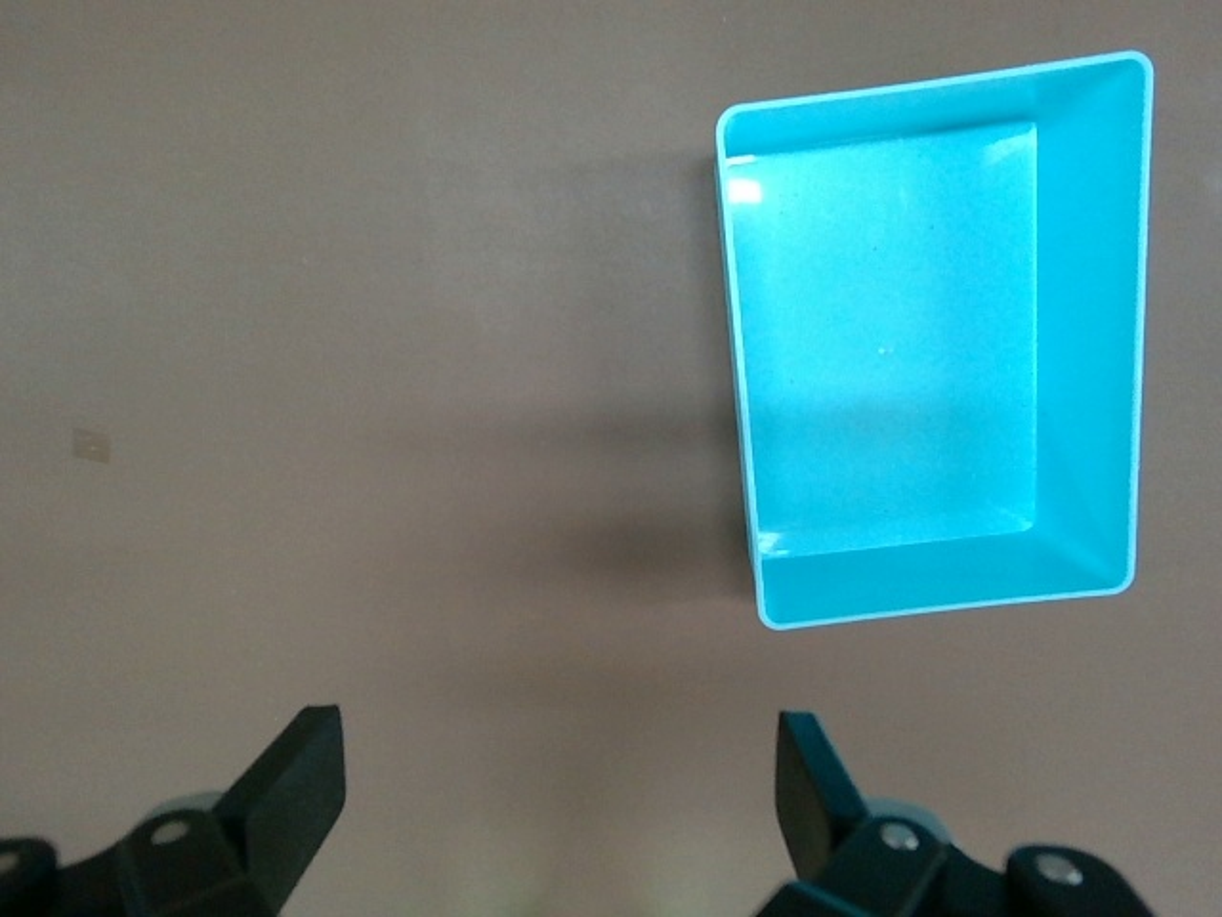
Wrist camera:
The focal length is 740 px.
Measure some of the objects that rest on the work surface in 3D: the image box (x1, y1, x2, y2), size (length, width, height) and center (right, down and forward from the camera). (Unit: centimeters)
- blue plastic bin: [716, 52, 1153, 629], [32.3, 23.6, 9.3], [20.3, -6.7, 49.1] cm

